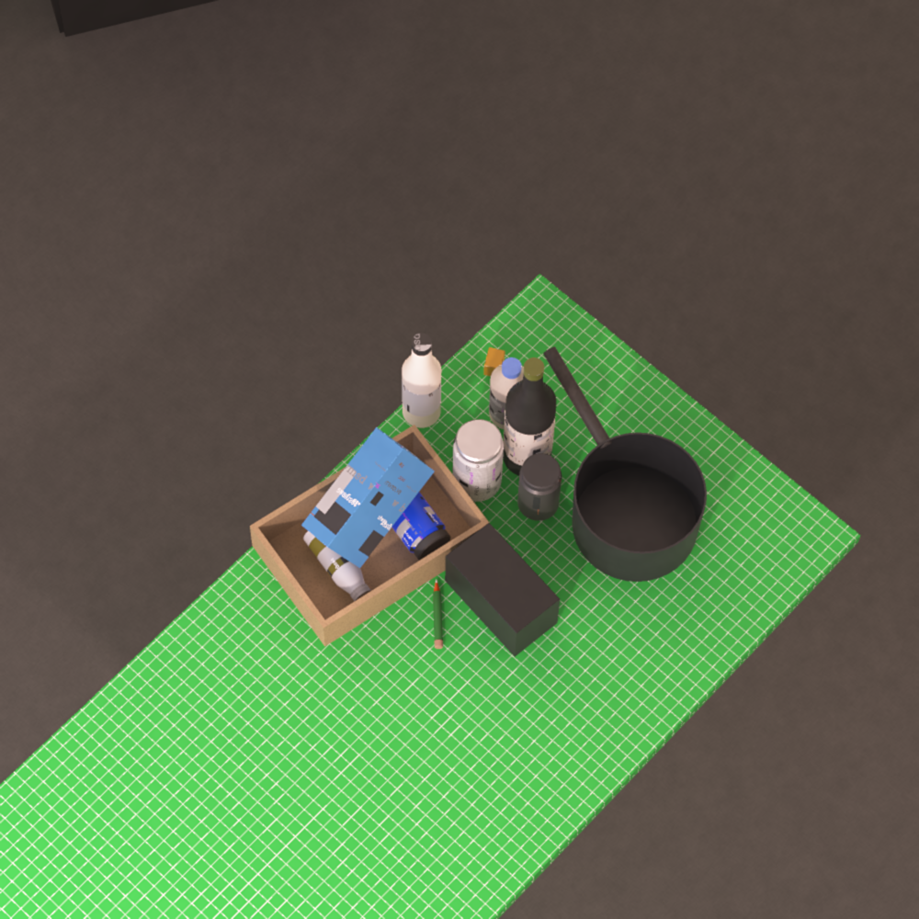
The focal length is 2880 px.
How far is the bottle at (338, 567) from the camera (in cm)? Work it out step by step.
Physical span ≈ 13.2 cm
Opposite edges: (304, 537), (367, 593)
Span in the image = √((367 − 304)² + (593 − 537)²) = 84 px
Distance from the camera = focal length × physical span ÷ span in the image = 2880 × 13.2 ÷ 84 = 452.6 cm
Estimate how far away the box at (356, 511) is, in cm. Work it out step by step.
Physical span ≈ 18.5 cm
Opposite edges: (329, 548), (405, 448)
Span in the image = √((405 − 329)² + (548 − 448)²) = 126 px
Distance from the camera = focal length × physical span ÷ span in the image = 2880 × 18.5 ÷ 126 = 422.9 cm
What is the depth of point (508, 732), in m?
4.270
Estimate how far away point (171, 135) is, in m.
5.776
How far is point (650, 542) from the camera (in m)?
4.400
